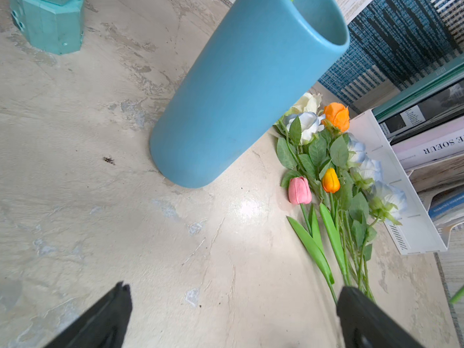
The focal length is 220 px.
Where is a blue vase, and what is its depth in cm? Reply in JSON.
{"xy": [277, 41], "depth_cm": 12.4}
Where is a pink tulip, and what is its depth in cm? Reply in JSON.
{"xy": [298, 183], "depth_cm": 35.3}
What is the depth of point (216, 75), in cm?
15.7
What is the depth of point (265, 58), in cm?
13.3
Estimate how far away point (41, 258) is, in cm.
18.5
